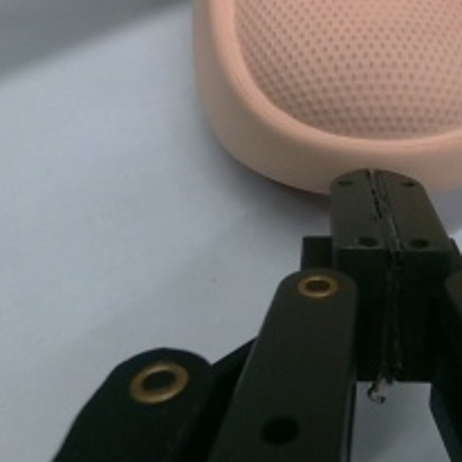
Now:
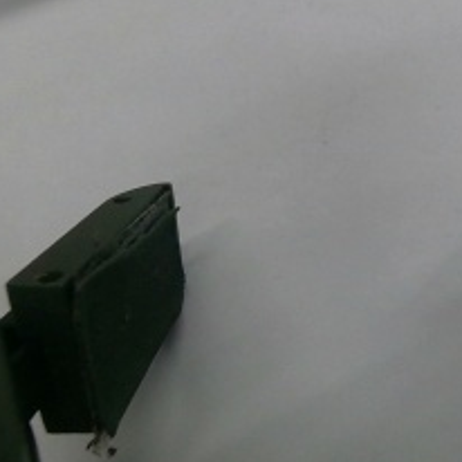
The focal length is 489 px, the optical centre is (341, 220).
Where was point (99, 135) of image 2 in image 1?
out of view
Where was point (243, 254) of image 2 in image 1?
hidden
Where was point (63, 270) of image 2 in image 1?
on the gripper
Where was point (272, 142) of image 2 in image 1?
[159, 275]
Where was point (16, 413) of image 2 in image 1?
on the gripper
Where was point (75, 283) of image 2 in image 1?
on the gripper
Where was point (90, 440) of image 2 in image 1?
on the gripper
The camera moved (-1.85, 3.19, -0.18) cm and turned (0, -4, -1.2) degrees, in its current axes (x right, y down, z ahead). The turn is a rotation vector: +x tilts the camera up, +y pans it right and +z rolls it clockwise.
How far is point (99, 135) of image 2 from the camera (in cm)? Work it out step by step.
Same point in image 1: out of view, so can't triangulate
Depth by eye ≈ 12.1 cm
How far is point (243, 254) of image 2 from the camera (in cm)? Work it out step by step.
Same point in image 1: hidden, so can't triangulate
Depth by eye ≈ 10.9 cm
